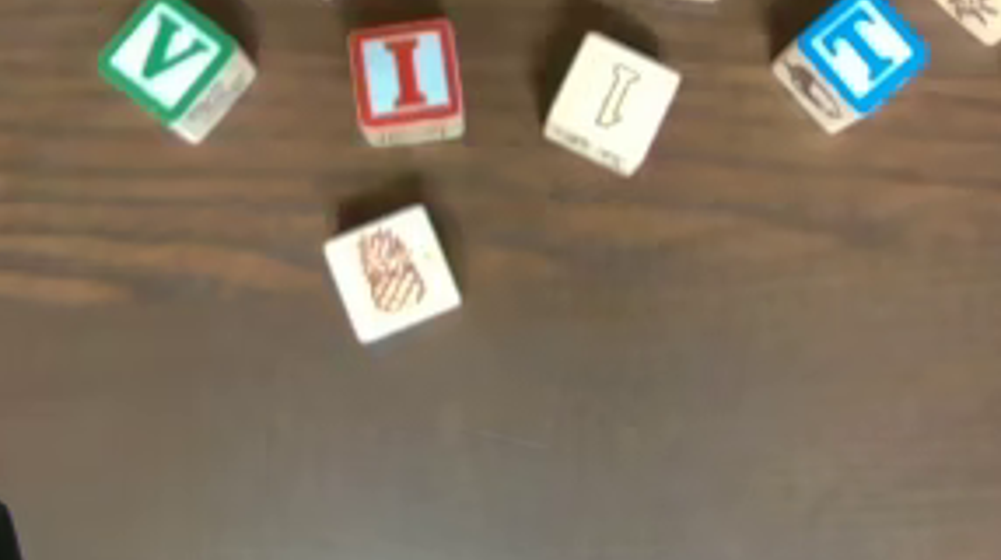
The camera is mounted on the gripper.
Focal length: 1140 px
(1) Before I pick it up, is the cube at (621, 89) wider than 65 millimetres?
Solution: Nope.
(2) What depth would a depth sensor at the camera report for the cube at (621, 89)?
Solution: 332 millimetres.
